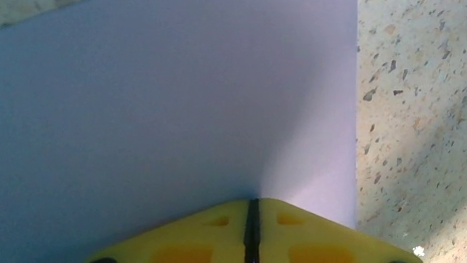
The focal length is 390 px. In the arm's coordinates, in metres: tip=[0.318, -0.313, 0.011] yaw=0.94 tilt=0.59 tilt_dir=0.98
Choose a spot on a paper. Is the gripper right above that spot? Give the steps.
Paper: at (140, 105)
Where the gripper would land: (251, 217)
Error right in the picture ≈ -0.023 m
Error up in the picture ≈ 0.039 m
Picture right, in the arm's axes = (cos(yaw), sin(yaw)) = (cos(0.94), sin(0.94)) = (0.590, 0.808)
Picture up, in the arm's axes = (-sin(yaw), cos(yaw)) = (-0.808, 0.590)
Move = error right × picture right + error up × picture up = -0.023 × (0.590, 0.808) + 0.039 × (-0.808, 0.590) = (-0.045, 0.004) m
Target = tip + move = (0.318, -0.313) + (-0.045, 0.004) = (0.273, -0.309) m
Distance to move = √((-0.045)² + 0.004²) = 0.045 m
Lined up (within 0.02 m)? 0.045 ≥ 0.02, so no
